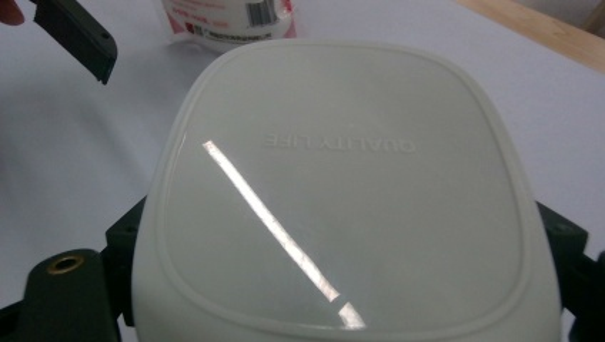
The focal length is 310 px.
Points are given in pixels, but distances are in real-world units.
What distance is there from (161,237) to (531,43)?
13.66 inches

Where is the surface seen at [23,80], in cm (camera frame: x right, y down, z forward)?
(-24.1, -7.8, 26.6)

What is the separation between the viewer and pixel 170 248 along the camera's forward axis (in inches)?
2.59

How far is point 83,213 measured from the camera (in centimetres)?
19.9

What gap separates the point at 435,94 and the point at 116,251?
93 millimetres

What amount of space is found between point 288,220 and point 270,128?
27 millimetres

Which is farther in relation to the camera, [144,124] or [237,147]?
[144,124]

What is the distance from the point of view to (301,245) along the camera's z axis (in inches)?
2.63

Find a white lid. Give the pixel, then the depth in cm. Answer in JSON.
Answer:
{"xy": [343, 187], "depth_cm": 7.5}

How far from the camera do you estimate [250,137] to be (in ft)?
0.270

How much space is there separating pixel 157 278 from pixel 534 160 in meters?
0.242

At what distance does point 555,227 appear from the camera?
74 millimetres

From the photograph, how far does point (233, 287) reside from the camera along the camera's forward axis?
6.2 cm

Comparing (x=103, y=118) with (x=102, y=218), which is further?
(x=103, y=118)

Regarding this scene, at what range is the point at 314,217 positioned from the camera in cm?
7.1

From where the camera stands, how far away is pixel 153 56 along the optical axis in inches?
11.03

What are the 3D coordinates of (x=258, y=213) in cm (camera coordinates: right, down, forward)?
(-1.0, 1.0, 7.1)

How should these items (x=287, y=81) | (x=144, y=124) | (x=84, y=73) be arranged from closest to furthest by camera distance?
(x=287, y=81)
(x=144, y=124)
(x=84, y=73)
